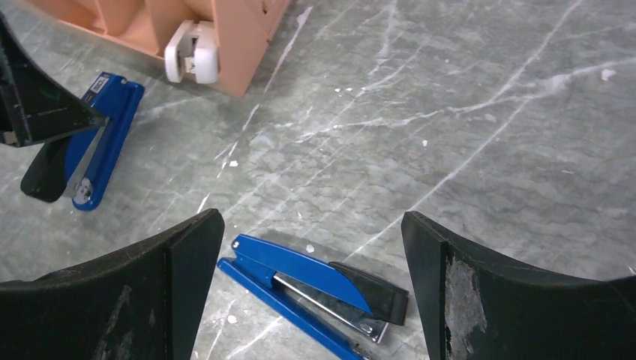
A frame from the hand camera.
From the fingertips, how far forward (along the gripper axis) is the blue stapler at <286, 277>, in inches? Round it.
1 in from the fingertips.
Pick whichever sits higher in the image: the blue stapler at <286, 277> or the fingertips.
The fingertips are higher in the image.
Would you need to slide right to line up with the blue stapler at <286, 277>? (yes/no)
no
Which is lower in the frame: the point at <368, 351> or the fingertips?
The point at <368, 351> is lower in the frame.
